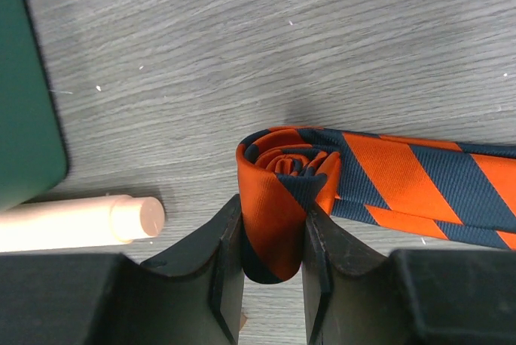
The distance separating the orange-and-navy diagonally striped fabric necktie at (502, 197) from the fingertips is 10.2 centimetres.
